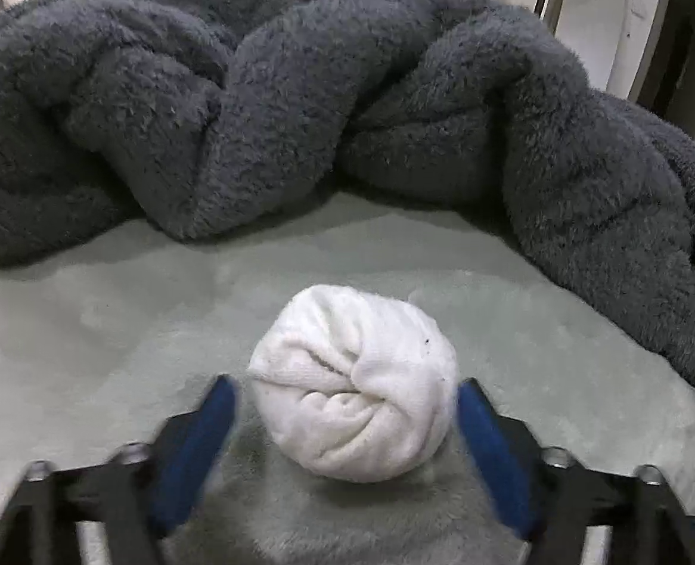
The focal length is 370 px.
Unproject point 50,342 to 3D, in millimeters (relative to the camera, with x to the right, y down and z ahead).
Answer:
(-135, 27, 124)

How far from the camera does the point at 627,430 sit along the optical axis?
0.14 meters

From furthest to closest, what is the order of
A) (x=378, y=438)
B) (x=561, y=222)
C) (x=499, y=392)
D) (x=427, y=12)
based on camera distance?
(x=561, y=222), (x=427, y=12), (x=499, y=392), (x=378, y=438)

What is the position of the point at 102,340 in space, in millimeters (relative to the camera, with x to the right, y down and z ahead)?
(-108, 25, 133)

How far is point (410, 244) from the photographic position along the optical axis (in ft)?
0.75

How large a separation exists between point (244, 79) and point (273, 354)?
0.508ft

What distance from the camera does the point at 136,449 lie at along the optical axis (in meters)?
0.07

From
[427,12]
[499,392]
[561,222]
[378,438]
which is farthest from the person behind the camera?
[561,222]

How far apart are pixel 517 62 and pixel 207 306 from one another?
0.663 feet

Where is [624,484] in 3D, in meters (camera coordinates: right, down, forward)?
(0.067, 0.049, 0.059)

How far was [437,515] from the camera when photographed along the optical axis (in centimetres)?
10.7

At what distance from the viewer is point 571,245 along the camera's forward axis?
22.1cm

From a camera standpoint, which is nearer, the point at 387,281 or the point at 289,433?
the point at 289,433

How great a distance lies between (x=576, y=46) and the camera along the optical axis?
5.051ft

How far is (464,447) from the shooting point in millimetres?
130

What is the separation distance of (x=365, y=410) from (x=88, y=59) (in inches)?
7.12

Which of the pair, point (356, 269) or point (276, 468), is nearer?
point (276, 468)

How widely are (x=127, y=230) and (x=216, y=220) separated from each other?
61 millimetres

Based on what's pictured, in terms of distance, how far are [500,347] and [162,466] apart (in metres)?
0.16

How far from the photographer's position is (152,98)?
141 mm

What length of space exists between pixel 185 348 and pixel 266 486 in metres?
0.07

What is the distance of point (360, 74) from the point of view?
6.89 inches

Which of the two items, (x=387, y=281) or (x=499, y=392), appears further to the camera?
(x=387, y=281)
